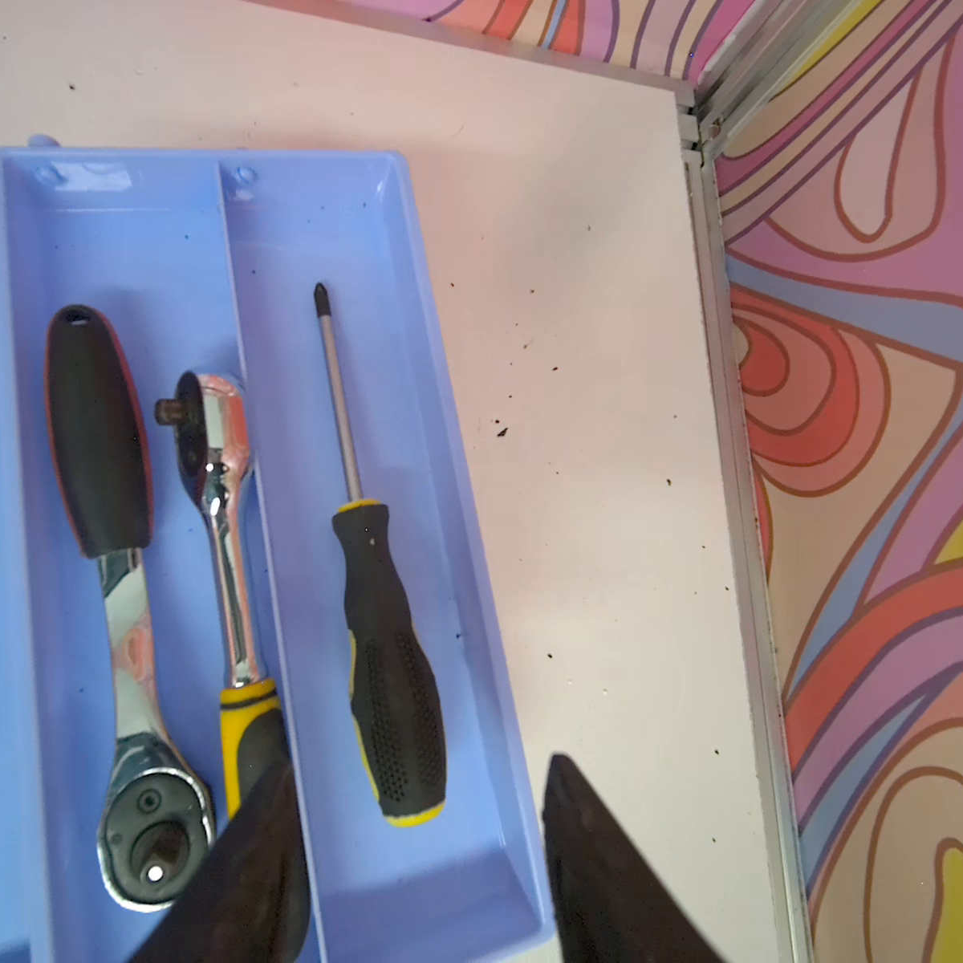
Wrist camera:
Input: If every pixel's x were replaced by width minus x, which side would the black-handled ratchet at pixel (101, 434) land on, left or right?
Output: right
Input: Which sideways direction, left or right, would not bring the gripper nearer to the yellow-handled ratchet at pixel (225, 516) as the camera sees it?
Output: right
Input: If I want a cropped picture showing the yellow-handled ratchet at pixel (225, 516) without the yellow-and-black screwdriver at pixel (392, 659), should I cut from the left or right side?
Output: right
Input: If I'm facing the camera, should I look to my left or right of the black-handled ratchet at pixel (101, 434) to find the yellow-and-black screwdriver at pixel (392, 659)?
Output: left
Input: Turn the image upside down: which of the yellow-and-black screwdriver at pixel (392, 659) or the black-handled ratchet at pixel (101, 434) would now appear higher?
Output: the yellow-and-black screwdriver
